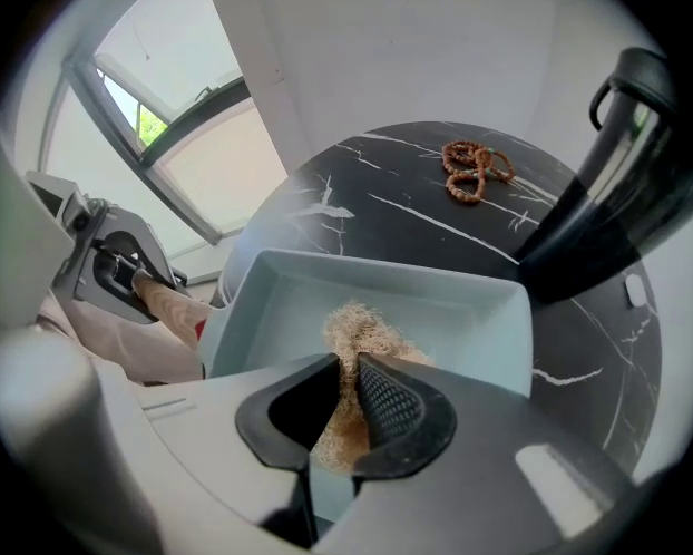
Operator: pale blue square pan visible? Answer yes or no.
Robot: Yes
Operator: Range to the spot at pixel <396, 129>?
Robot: Approx. 26.9 cm
